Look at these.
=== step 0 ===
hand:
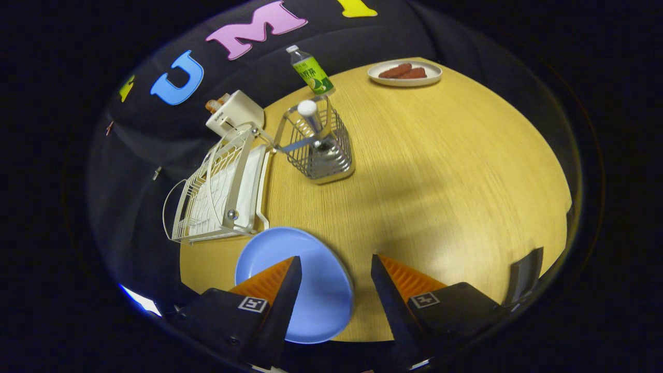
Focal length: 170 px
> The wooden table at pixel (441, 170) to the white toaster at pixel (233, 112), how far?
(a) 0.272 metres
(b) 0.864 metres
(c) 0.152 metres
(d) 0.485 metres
d
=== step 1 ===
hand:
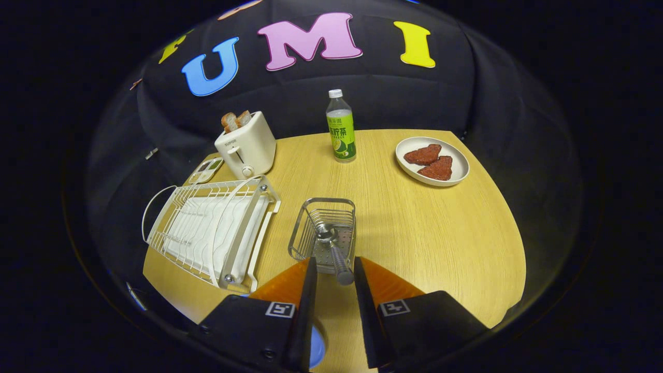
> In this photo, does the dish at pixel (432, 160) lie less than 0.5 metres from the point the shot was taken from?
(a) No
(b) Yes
b
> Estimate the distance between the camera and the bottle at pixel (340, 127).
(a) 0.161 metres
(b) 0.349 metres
b
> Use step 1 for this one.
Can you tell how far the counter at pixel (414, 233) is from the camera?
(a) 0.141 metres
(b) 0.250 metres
b
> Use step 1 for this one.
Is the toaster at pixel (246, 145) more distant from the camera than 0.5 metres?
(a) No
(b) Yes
a
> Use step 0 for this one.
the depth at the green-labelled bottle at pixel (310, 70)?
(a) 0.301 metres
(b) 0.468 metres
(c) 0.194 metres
a
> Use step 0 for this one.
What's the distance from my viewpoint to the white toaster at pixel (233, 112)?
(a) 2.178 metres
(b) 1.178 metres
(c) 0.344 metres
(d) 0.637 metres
c
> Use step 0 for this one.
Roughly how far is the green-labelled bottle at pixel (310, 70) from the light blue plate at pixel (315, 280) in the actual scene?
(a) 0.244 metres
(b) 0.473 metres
b
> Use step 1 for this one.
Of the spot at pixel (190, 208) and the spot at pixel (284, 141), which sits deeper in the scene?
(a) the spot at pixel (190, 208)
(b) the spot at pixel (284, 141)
b
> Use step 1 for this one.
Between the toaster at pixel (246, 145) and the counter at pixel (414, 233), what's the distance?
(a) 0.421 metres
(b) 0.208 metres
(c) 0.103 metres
a
